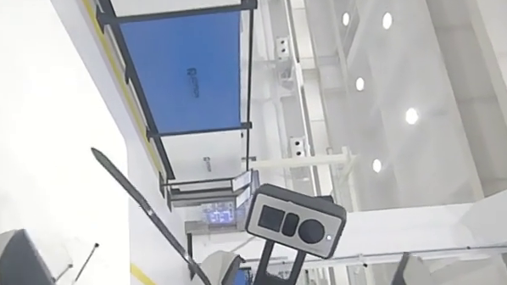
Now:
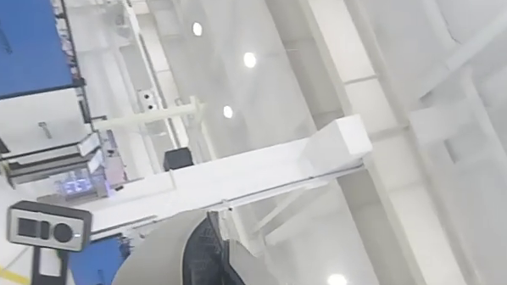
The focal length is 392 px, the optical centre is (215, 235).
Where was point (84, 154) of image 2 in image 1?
[235, 189]
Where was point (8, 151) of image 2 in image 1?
[173, 178]
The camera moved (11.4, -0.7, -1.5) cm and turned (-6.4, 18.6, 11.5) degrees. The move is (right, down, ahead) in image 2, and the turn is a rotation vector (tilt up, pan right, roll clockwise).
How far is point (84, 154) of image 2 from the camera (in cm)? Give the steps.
In image 1: (235, 189)
Lens distortion: small
Without the rotation = (235, 189) rotated by (6.4, -18.6, -11.5) degrees = (90, 151)
Shift in x = 90 − 84 = 6 px, too small to triangulate
Depth ≈ 378.1 cm
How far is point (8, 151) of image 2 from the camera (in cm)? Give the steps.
In image 1: (173, 178)
Lens distortion: small
Without the rotation = (173, 178) rotated by (6.4, -18.6, -11.5) degrees = (15, 149)
Shift in x = 15 − 8 = 7 px, too small to triangulate
Depth ≈ 374.9 cm
